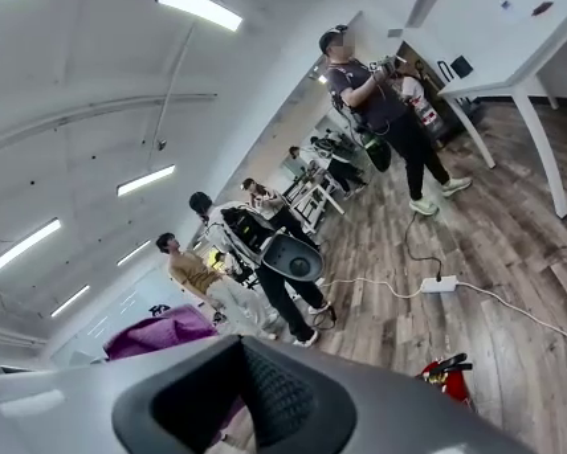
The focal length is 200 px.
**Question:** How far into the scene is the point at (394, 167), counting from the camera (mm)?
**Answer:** 3315

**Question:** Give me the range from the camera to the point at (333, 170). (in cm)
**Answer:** 385.2

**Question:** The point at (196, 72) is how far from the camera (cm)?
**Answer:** 262.3

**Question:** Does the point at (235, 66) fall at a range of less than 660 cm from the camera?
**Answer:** yep

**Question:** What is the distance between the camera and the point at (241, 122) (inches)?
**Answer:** 145.1

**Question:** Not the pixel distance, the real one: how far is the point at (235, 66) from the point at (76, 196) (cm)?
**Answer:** 374.2

